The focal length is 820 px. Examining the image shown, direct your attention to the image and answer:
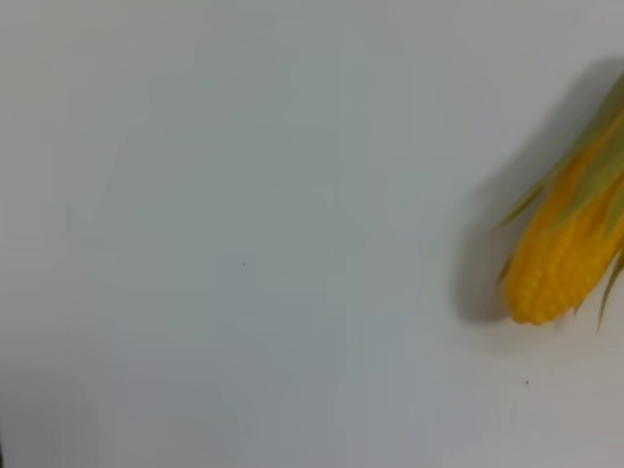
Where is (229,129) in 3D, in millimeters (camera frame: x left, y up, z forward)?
(43, 55, 434)

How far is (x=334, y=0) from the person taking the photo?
47.0 centimetres

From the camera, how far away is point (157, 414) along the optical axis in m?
0.363

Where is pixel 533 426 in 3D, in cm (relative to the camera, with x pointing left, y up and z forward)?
(-9.9, -8.6, 37.6)

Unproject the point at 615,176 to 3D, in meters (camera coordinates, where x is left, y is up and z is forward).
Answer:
(-0.139, 0.027, 0.382)

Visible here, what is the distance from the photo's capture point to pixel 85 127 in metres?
0.426

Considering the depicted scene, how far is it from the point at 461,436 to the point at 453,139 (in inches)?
6.22

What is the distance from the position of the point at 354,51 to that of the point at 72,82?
0.153 meters

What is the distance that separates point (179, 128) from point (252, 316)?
111 mm

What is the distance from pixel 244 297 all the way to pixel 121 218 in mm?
73

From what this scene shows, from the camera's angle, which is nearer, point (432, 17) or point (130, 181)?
point (130, 181)

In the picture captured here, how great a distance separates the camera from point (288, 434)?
364mm

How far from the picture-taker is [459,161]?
17.25 inches

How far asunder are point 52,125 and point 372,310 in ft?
0.621

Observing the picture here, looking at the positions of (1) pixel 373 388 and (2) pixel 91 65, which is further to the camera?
(2) pixel 91 65

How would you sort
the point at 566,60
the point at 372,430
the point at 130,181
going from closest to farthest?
the point at 372,430, the point at 130,181, the point at 566,60

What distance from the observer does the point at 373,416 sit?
14.62 inches

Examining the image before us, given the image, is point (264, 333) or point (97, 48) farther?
point (97, 48)

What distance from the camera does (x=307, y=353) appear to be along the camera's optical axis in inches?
15.07

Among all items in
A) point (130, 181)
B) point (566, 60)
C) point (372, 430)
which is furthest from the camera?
point (566, 60)

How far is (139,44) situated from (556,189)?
23.2 centimetres

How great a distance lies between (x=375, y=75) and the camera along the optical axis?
45.3 cm

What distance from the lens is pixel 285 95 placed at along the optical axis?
44.4 centimetres
